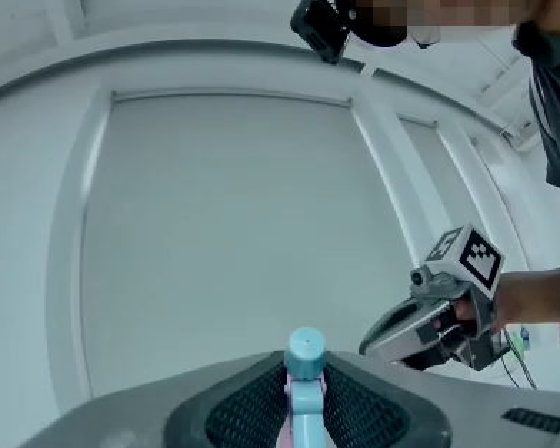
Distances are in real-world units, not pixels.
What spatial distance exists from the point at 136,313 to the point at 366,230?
1.065 metres

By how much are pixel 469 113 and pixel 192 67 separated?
8.864ft

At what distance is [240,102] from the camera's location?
1211 mm

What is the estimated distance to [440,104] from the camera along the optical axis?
160.4cm

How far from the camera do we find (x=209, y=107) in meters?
1.140

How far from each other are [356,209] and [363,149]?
0.475m

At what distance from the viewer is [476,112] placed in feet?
5.648

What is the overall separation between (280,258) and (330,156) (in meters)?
0.676

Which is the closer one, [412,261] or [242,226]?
[242,226]

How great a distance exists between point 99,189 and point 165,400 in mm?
1106

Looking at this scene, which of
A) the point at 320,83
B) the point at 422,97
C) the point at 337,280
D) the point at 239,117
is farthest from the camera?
the point at 422,97

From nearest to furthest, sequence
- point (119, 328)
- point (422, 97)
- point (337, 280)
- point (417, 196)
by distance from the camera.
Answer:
point (119, 328) < point (337, 280) < point (417, 196) < point (422, 97)

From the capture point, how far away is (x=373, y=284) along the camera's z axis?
3.003ft

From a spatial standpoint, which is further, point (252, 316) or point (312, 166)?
point (312, 166)

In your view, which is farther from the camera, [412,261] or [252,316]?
[412,261]

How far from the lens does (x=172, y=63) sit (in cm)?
101.3

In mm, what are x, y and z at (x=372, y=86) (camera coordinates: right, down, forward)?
(657, -1035, 1394)

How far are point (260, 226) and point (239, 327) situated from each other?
417 mm

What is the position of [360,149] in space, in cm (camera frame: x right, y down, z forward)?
(49.8, -48.0, 128.0)

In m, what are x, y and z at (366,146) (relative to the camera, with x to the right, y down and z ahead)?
(0.549, -0.513, 1.306)

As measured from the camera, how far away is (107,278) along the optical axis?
0.690m

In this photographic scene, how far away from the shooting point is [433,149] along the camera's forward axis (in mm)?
1554

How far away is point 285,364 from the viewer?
9.0 cm
